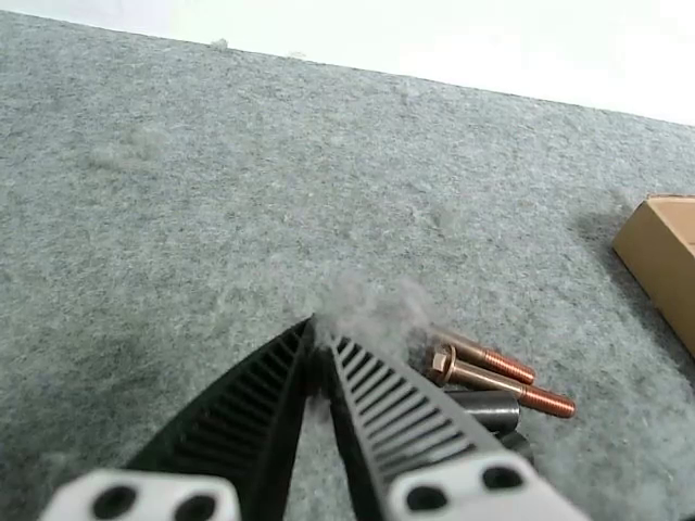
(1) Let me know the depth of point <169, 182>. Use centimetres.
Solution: 28
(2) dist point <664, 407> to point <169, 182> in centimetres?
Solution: 28
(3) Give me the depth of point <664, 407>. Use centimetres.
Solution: 24
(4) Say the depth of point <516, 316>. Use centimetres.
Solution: 26
